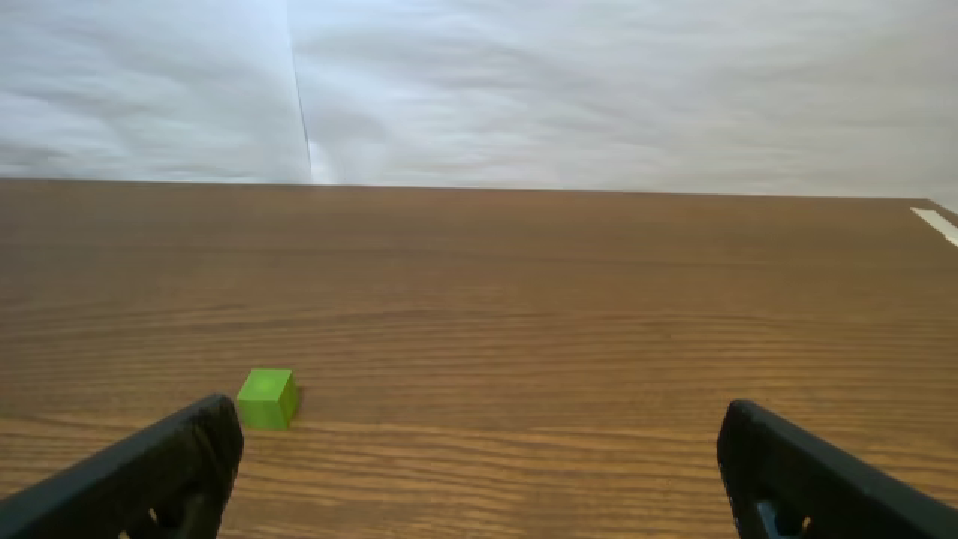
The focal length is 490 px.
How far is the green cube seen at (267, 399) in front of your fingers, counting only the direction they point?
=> 15.4 cm.
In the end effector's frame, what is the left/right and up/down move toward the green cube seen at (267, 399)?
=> Left: 13.3 cm, down: 13.7 cm.
